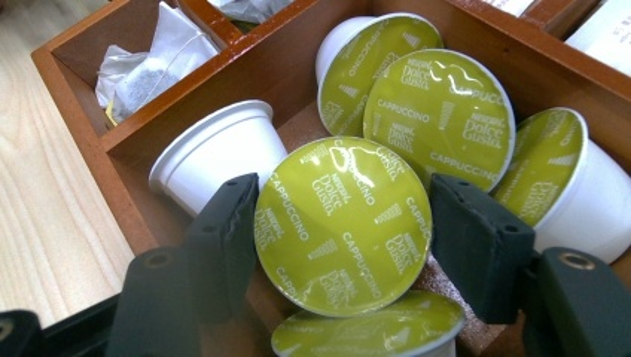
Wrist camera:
The wooden organiser box located at (261, 69) and the green CAPPUCCINO lid located at (343, 214): which is further from the camera?
=> The wooden organiser box.
Teleop here, how wide is the green CAPPUCCINO lid located at (343, 214) so I can set the jaws?
=> 0.045m.
Determine the distance from the wooden organiser box located at (261, 69) to the green CAPPUCCINO lid located at (343, 214).
=> 0.067m.
